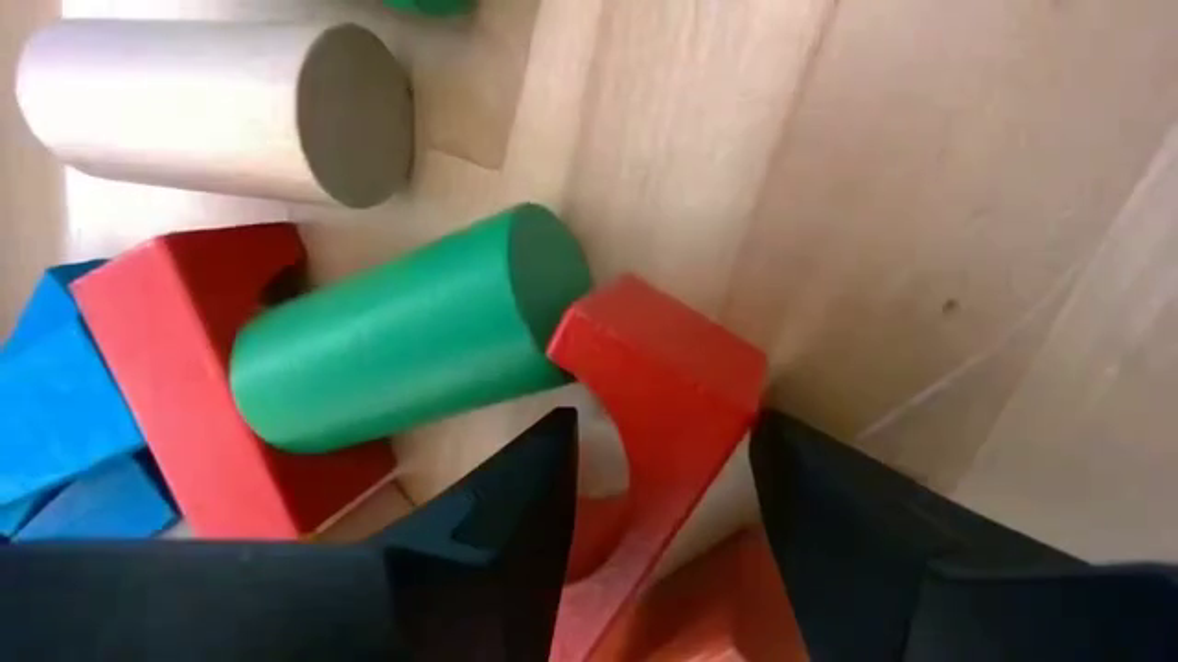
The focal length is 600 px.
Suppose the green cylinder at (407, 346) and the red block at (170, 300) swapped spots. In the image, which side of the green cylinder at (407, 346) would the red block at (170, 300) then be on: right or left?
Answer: right
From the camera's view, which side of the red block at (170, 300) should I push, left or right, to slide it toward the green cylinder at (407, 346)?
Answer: left
